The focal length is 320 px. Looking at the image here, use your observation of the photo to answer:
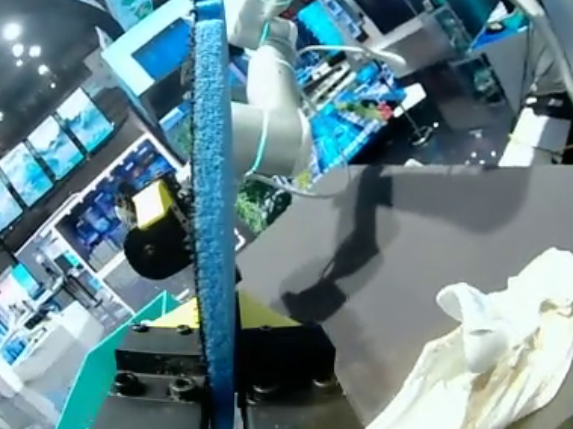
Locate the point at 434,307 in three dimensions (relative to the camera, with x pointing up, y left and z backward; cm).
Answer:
(-12.5, -19.8, -37.9)

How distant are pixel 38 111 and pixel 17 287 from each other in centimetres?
399.0

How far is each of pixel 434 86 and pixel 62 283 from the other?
23.450 ft

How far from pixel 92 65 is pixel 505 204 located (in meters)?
7.55

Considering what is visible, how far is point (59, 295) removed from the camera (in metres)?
5.20

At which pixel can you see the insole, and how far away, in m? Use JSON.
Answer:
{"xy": [209, 180], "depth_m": 0.063}

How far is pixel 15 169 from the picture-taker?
510.7 centimetres

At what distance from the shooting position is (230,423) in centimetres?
7.5

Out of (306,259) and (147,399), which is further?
(306,259)

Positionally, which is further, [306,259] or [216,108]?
[306,259]

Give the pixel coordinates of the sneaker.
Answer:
[499, 358]

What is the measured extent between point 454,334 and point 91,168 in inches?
282.26

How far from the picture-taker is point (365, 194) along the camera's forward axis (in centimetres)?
76.4

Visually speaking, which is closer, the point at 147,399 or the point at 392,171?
the point at 147,399

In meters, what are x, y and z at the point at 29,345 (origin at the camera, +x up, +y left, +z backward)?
(-2.330, 4.026, -3.648)

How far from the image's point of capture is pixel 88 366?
61.0 cm

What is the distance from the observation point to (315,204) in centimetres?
92.3

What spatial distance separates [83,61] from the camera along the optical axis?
537.6 centimetres

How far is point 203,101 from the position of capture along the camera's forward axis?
0.06 m
